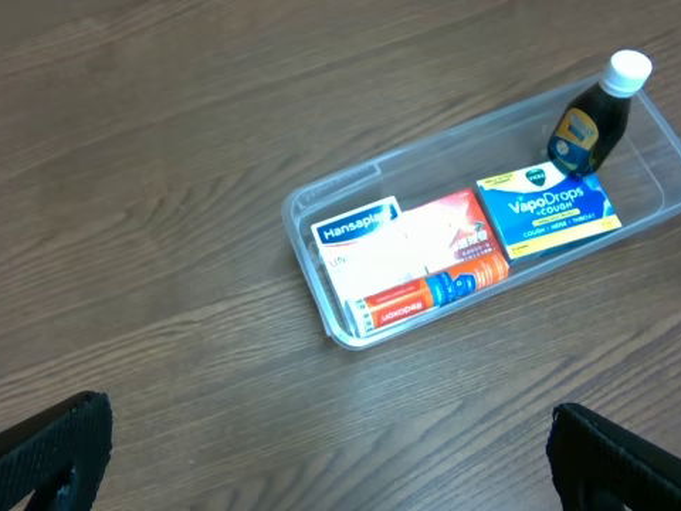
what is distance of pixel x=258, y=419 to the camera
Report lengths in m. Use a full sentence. From where the picture was taken, pixel x=258, y=419 is about 0.404 meters away.
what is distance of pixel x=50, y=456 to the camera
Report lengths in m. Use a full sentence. From where the picture was taken, pixel x=50, y=456 is about 0.074 meters away.
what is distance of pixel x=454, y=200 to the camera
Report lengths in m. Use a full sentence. From where the picture was taken, pixel x=454, y=200 is about 0.426 meters away.
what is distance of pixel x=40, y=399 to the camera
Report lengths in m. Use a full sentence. From where the picture was taken, pixel x=40, y=399 is about 0.404 meters away.
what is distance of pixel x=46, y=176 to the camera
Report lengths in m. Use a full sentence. From where the picture was taken, pixel x=46, y=176 is about 0.466 meters away.
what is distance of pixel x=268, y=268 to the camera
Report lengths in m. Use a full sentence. From where the picture was taken, pixel x=268, y=268 is about 0.442 meters away.
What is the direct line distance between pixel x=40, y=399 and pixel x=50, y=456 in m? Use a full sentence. Measured point to point, pixel x=40, y=399 and pixel x=50, y=456 are 0.409 meters apart.
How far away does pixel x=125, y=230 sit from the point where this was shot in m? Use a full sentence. Pixel x=125, y=230 lies at roughly 0.451 meters from the camera.
